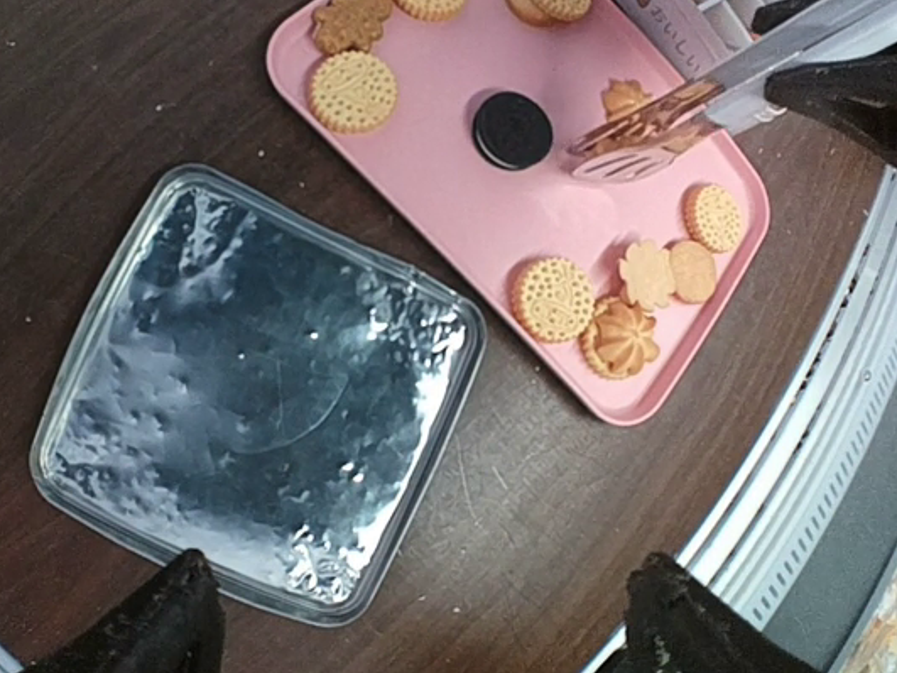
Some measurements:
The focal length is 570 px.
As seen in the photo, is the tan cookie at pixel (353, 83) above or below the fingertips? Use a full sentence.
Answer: In the photo, the tan cookie at pixel (353, 83) is above the fingertips.
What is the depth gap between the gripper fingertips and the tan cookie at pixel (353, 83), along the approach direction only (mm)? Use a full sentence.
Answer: Looking down the gripper's axis, the fingertips are behind the tan cookie at pixel (353, 83) by 244 millimeters.
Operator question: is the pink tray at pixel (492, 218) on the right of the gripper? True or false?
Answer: True
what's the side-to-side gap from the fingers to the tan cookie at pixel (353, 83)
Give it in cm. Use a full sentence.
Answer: Measured left/right from the fingertips, the tan cookie at pixel (353, 83) sits 3.8 centimeters left.
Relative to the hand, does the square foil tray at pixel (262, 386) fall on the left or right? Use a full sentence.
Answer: Relative to the gripper, the square foil tray at pixel (262, 386) is on the left.
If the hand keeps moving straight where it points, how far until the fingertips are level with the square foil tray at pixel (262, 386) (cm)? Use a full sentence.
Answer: Looking down the gripper's axis, the fingertips are behind the square foil tray at pixel (262, 386) by 16.2 centimeters.
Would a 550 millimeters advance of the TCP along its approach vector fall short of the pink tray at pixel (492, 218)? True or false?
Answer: False
